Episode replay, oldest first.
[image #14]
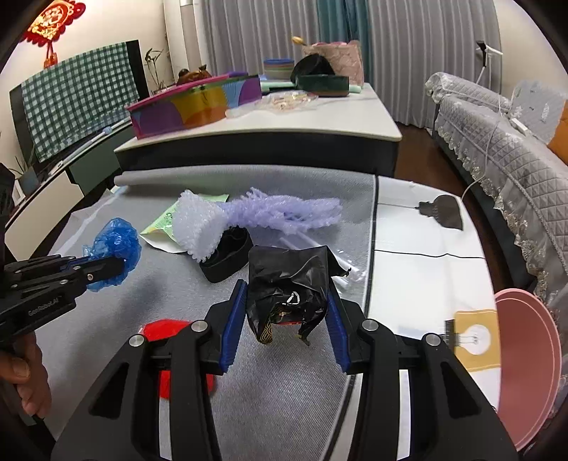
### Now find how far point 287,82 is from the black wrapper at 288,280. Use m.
0.709 meters.

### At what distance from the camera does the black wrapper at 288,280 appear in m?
0.108 meters.

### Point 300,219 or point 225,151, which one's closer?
Point 300,219.

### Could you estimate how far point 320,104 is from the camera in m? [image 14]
0.375 meters.

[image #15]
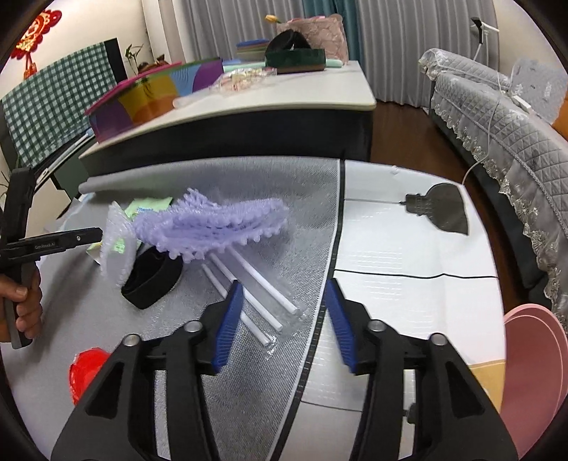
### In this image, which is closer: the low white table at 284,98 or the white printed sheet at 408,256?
The white printed sheet.

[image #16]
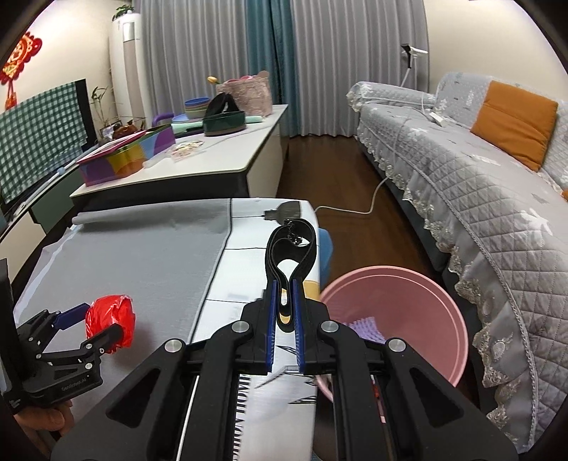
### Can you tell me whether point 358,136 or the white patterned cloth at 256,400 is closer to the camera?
The white patterned cloth at 256,400.

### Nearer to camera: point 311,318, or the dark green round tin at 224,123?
Point 311,318.

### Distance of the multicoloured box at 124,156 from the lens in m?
0.388 meters.

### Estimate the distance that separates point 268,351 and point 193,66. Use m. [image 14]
2.139 meters.

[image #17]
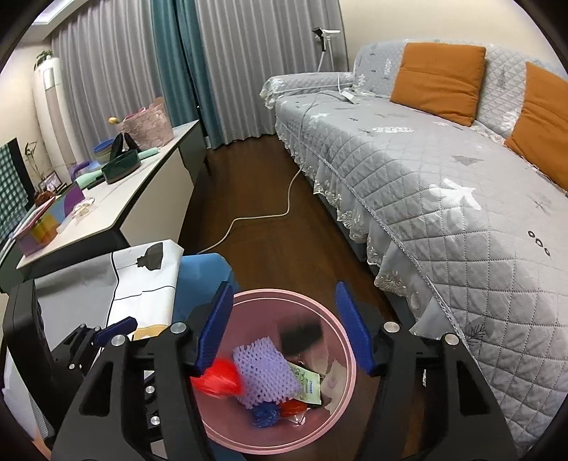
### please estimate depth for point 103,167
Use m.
0.519 meters.

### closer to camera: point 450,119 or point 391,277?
Point 391,277.

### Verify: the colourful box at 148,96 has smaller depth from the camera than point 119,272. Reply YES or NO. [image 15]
NO.

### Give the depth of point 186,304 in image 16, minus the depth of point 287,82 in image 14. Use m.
-0.332 meters.

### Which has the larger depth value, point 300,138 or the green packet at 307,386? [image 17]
Point 300,138.

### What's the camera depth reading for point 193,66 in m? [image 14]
1.387 meters.

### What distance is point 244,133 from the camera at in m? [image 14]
0.277 meters.

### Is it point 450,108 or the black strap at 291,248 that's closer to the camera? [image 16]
The black strap at 291,248.

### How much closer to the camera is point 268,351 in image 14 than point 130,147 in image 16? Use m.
0.238 meters.

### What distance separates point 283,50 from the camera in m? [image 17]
1.523 meters.

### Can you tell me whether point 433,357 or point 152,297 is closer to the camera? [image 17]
Point 433,357.

